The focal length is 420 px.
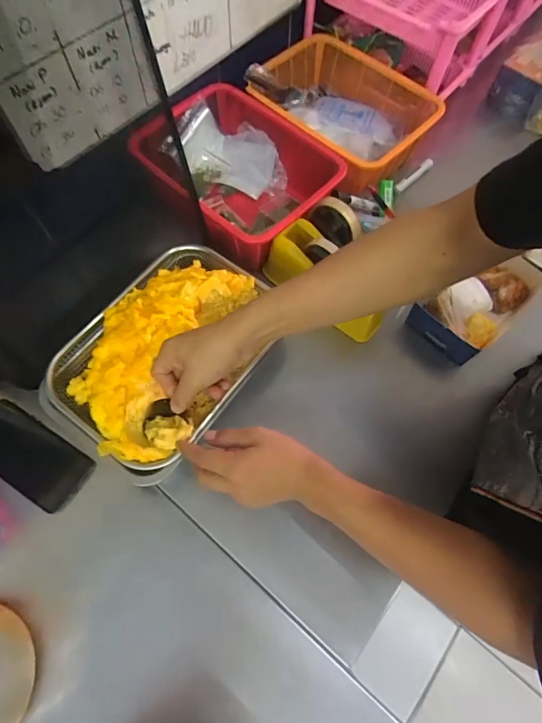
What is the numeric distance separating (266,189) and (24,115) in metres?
0.38

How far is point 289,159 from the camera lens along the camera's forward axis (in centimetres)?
71.3

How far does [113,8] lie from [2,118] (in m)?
0.19

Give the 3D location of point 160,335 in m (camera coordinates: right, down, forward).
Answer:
(-0.136, -0.033, 0.511)

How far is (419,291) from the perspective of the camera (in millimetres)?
417

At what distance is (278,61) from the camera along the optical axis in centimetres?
74.2

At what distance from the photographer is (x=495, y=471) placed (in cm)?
46.4

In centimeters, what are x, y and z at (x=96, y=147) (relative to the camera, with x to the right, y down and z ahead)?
(-25.5, -31.4, 60.1)

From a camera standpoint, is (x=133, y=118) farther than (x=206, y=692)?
Yes

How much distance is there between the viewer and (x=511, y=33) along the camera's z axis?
36.31 inches

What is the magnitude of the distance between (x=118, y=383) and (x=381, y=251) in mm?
333

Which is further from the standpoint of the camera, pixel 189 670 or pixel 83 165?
pixel 83 165

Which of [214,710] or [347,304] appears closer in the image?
[347,304]

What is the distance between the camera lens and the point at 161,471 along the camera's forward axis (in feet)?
1.61

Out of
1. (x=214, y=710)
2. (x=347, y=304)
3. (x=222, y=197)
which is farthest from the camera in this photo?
(x=222, y=197)

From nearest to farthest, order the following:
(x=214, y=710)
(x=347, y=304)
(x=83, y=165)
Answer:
1. (x=347, y=304)
2. (x=214, y=710)
3. (x=83, y=165)

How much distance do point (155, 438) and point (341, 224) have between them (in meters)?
0.42

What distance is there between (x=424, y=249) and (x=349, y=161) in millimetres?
326

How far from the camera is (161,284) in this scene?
555 mm

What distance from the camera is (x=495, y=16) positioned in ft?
2.58

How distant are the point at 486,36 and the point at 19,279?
987 mm

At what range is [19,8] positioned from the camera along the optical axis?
17.15 inches

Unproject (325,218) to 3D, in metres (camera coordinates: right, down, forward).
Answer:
(0.085, -0.225, 0.649)
